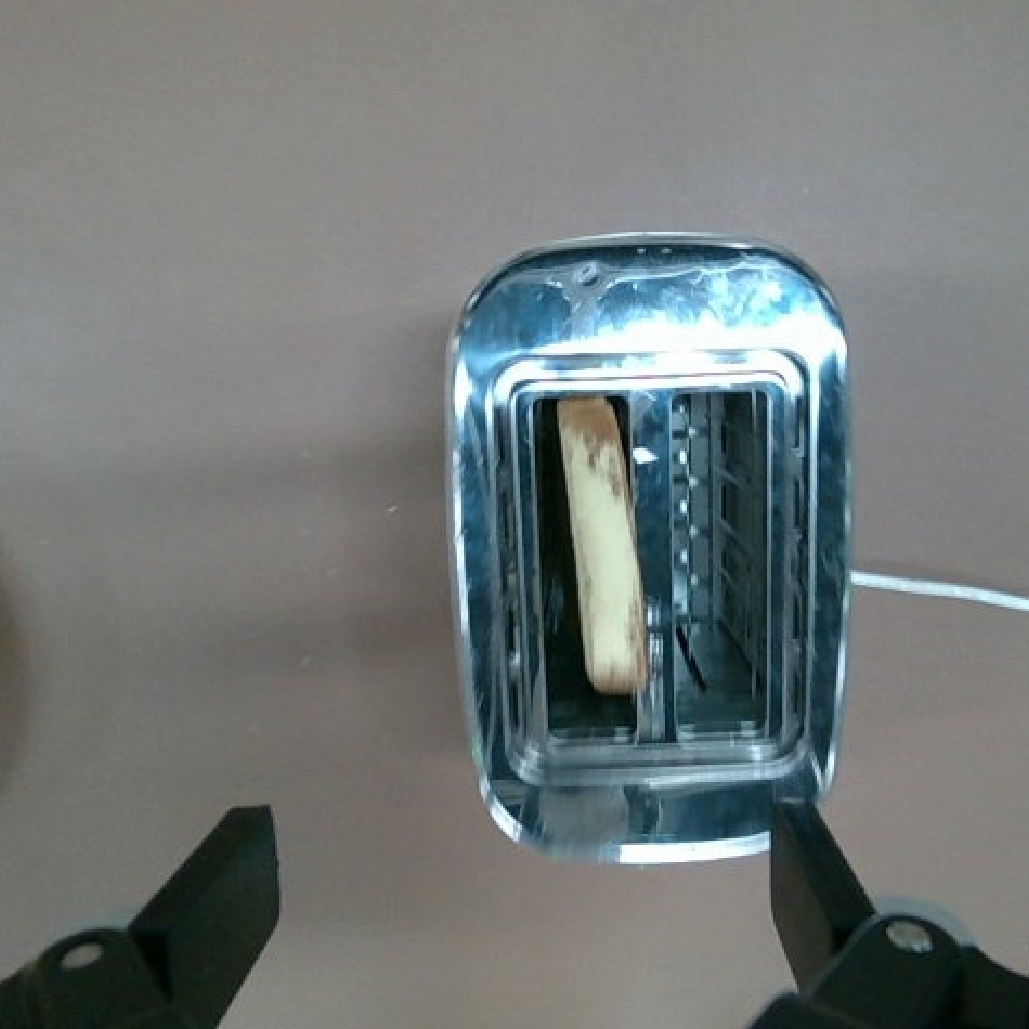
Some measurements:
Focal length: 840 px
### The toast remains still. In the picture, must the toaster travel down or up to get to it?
down

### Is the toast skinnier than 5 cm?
yes

